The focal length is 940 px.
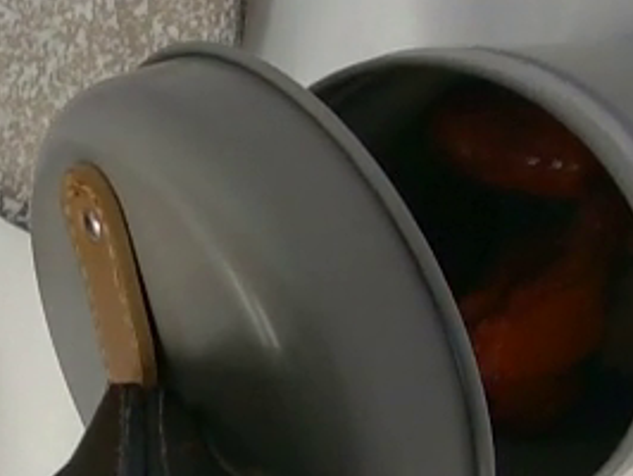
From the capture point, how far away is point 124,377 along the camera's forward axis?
0.461ft

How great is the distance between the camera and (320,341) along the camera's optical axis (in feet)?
0.397

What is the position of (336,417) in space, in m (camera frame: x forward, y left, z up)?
(0.122, -0.002, -0.023)

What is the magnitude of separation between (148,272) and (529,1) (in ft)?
0.782

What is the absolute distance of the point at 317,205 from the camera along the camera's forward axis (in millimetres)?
127

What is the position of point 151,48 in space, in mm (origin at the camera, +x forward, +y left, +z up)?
(435, 78, 89)

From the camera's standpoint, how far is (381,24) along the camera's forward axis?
1.218 feet

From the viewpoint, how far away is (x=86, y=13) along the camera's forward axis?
457mm

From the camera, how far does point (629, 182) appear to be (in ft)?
0.615

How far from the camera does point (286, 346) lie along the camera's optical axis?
4.75 inches

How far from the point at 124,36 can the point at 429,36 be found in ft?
0.521

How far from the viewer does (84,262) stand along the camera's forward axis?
0.144m

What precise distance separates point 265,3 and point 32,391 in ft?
0.957

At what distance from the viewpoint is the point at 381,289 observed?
12.7 cm

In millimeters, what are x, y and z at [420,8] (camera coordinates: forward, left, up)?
(361, -37, 85)
